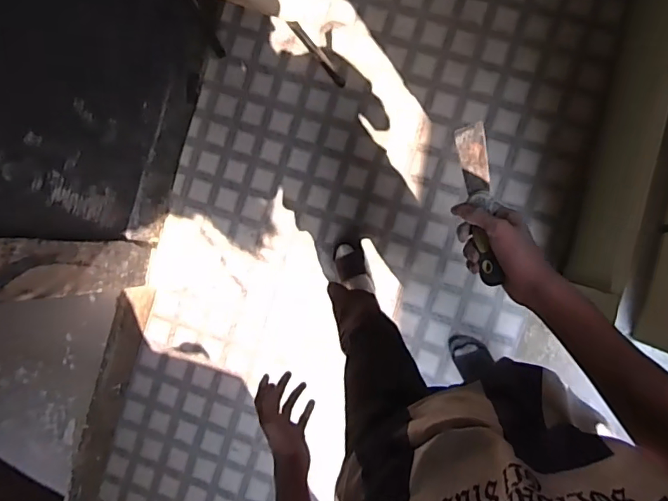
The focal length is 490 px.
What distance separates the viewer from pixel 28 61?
107.1 cm

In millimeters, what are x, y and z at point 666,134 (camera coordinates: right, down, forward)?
(630, -220, 873)

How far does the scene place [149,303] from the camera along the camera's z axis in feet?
5.472

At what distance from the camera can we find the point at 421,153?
4.961ft

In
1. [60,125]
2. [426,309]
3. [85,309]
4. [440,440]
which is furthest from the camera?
[85,309]

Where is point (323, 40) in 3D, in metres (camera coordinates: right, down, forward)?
(-0.032, -0.668, 1.558)

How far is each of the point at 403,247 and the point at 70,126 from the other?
93.9 centimetres

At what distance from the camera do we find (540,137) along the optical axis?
4.666ft

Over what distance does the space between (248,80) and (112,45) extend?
44.8 cm

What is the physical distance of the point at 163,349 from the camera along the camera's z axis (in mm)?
1642

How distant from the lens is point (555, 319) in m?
0.480

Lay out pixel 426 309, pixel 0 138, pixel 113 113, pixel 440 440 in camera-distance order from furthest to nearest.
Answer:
pixel 426 309 > pixel 113 113 > pixel 0 138 > pixel 440 440

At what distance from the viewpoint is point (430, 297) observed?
1.505m

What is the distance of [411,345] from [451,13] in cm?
104.1

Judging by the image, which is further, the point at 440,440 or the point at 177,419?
the point at 177,419

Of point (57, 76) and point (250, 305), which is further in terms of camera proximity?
point (250, 305)

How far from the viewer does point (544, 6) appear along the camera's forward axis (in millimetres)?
1426

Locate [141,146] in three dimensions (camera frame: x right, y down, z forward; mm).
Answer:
(-557, -302, 1467)

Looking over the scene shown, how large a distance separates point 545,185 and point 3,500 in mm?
1860

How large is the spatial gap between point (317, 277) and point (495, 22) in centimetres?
96.3

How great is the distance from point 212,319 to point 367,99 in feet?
2.842

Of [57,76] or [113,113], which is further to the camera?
[113,113]

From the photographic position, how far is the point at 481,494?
16.27 inches
